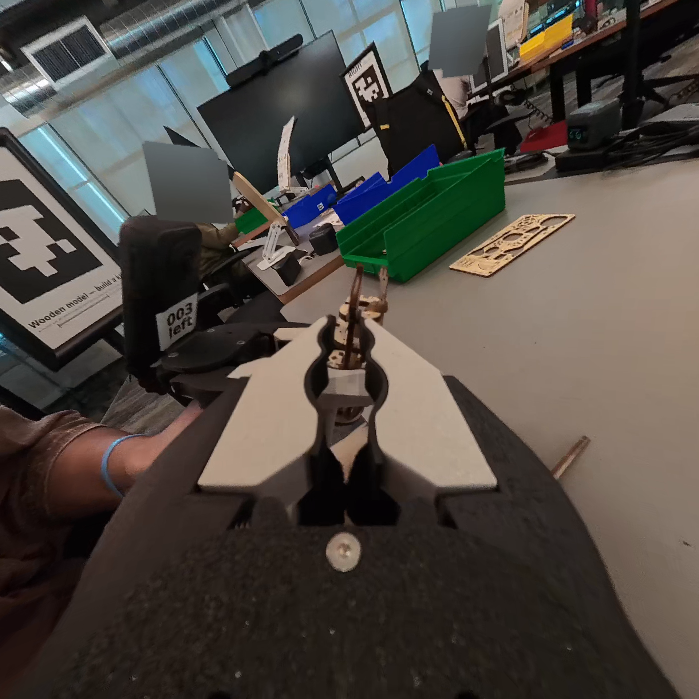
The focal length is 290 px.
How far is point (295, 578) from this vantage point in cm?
4.6

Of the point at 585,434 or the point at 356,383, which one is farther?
the point at 585,434

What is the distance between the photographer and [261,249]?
5.885ft

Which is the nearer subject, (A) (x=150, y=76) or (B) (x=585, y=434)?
(B) (x=585, y=434)

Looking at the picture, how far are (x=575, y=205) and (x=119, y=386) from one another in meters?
4.497

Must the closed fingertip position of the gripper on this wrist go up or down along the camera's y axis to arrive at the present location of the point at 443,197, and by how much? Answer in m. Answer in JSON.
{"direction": "up", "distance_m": 0.241}

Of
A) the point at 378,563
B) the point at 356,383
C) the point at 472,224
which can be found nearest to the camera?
the point at 378,563

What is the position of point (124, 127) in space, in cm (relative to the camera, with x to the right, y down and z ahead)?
(-300.4, -297.0, 391.9)

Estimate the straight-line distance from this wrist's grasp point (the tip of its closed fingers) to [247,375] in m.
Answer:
0.069

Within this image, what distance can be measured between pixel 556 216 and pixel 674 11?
2.402 meters

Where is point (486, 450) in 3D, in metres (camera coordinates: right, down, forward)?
(0.033, 0.025, 0.071)

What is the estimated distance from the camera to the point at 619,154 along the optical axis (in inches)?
18.69

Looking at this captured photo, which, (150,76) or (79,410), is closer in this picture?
(79,410)

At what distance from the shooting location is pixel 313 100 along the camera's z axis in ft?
10.967

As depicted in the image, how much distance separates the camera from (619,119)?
1.620 ft

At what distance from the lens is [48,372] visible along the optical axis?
347.0cm

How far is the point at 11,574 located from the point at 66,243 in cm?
46.8

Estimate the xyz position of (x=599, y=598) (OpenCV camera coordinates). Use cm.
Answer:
(4.0, 4.0, 4.7)

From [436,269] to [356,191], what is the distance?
0.580 meters

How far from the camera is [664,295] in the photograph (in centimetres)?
26.9

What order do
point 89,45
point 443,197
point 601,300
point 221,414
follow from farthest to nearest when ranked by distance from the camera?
point 89,45 → point 443,197 → point 601,300 → point 221,414

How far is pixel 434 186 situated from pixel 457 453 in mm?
778

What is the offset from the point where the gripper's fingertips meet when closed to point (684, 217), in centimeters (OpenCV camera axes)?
(38.1, -13.5, 18.0)

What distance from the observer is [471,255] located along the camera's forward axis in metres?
0.493

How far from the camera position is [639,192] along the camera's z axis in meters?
0.407

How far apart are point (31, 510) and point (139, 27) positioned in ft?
16.226

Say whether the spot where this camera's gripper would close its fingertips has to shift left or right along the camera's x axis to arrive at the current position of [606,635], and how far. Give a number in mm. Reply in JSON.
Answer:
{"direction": "right", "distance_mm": 39}
